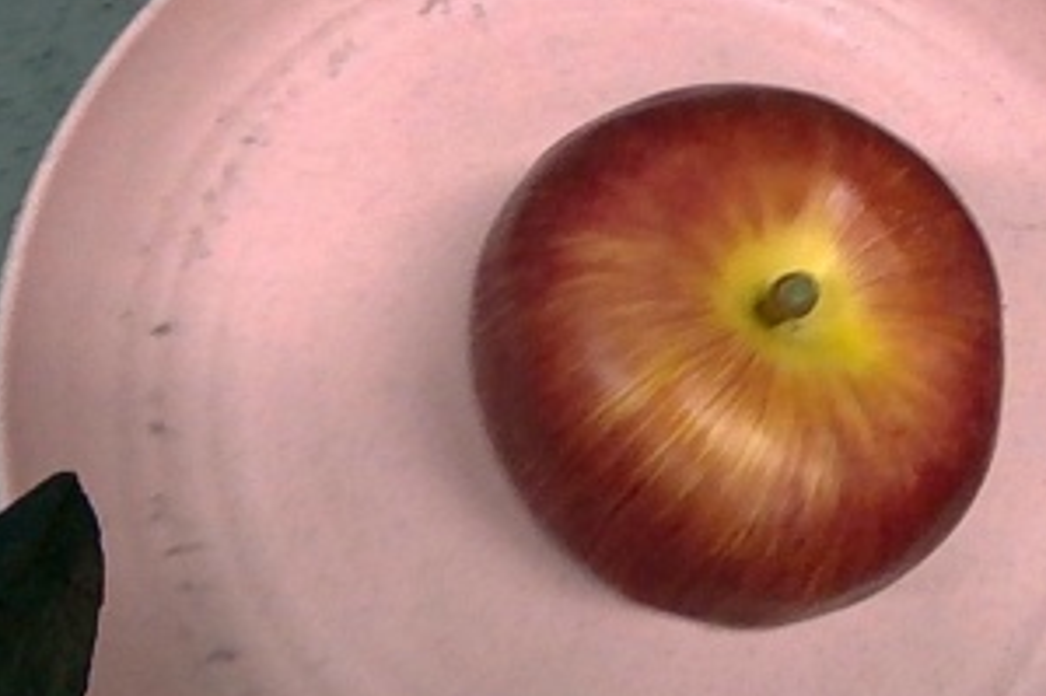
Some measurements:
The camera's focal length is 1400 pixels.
If the apple were knocked straight sideways toward the closer of the photo's left and right edges, which edge would it head for, right or left? Format: JSON -> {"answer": "right"}
Would the centre of the photo get closer to the apple if the apple were nudged slightly rightward? Format: JSON -> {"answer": "no"}
